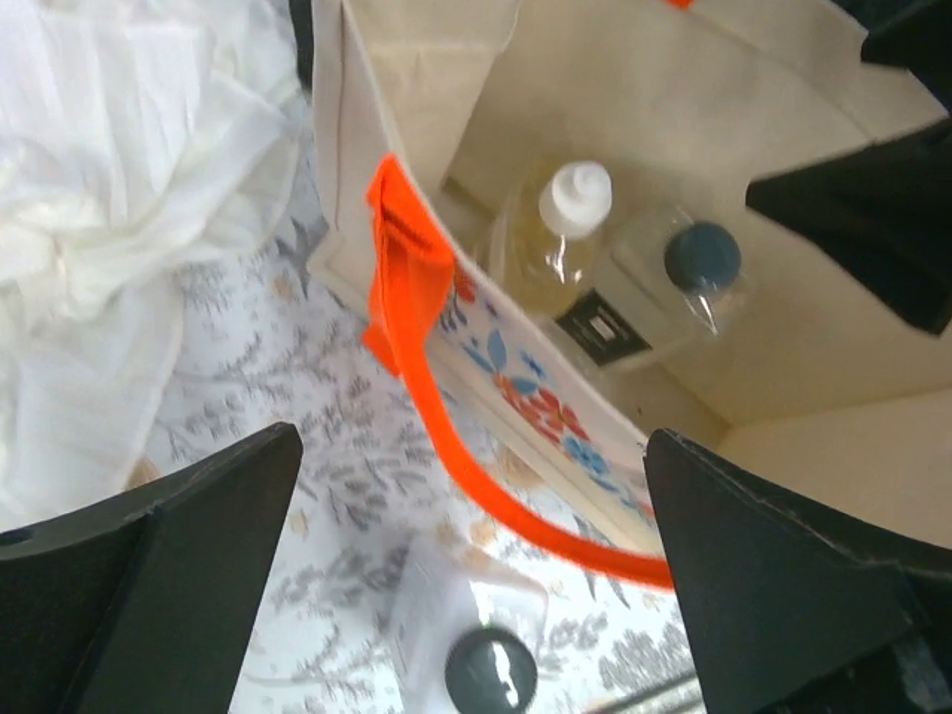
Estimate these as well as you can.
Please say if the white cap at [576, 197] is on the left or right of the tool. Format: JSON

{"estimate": "right"}

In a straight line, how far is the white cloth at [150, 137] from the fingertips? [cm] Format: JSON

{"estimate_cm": 34.9}

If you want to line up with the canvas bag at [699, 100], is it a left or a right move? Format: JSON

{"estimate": "right"}

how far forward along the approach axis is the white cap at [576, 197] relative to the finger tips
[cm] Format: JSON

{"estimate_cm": 14.7}

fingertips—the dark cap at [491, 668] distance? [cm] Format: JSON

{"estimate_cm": 12.2}

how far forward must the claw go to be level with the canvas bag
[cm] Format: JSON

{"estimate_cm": 20.0}

